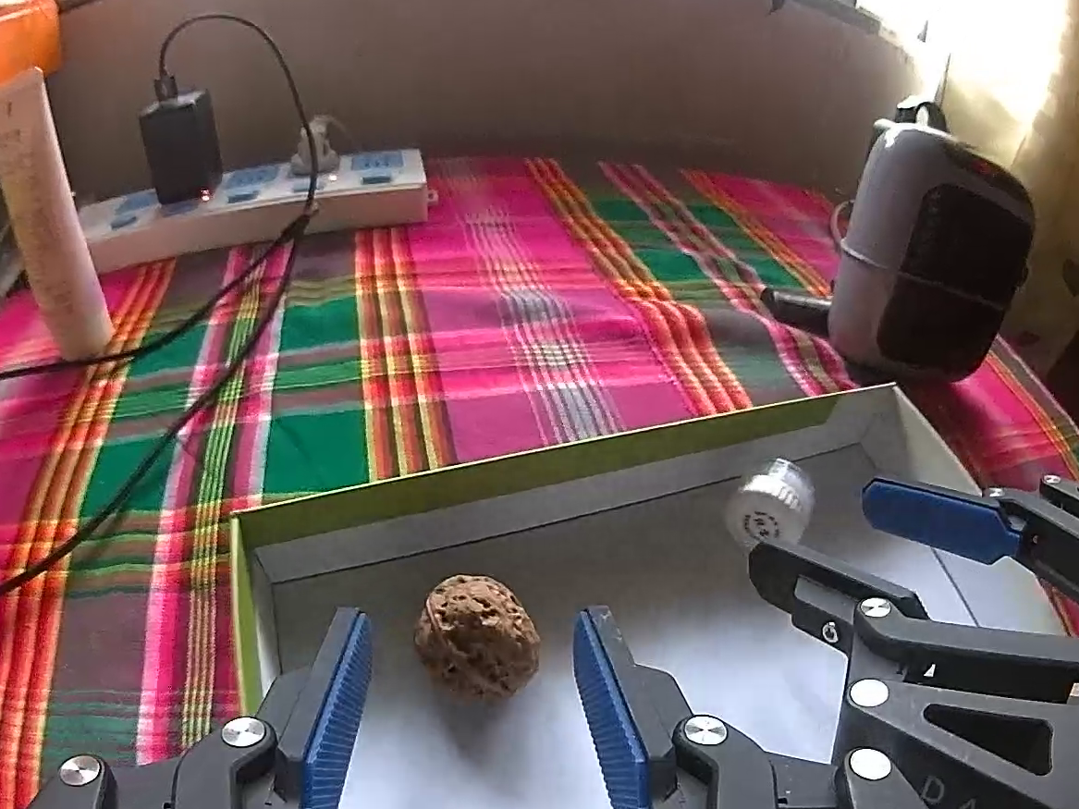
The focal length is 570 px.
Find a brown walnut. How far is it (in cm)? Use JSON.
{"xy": [477, 649], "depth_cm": 12.6}
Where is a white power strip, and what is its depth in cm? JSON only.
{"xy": [260, 203], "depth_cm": 29.1}
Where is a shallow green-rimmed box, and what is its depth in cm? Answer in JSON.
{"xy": [528, 471], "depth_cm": 15.7}
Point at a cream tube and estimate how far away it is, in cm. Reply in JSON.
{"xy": [47, 217], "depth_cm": 18.0}
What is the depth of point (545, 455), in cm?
15.4
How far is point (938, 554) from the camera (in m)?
0.17
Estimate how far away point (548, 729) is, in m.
0.14
